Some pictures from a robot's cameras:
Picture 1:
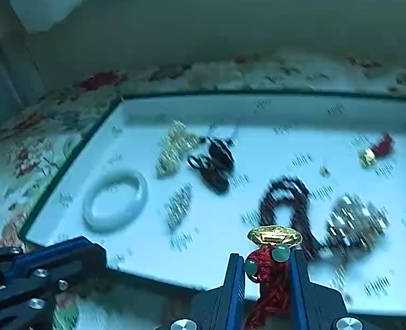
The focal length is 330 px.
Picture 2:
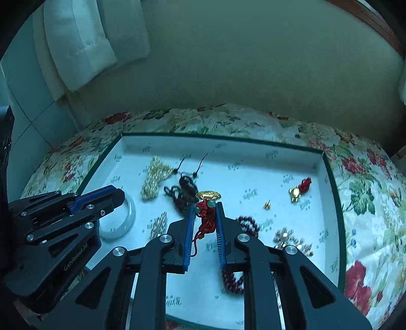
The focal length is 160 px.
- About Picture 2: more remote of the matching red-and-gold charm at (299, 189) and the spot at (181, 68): the spot at (181, 68)
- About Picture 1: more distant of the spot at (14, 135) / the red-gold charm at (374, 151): the spot at (14, 135)
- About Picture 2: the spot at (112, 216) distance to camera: 0.177 meters
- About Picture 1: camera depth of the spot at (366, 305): 0.176 meters
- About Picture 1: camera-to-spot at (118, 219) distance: 0.284 meters
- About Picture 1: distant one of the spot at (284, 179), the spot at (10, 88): the spot at (10, 88)
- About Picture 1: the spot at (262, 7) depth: 0.487 meters
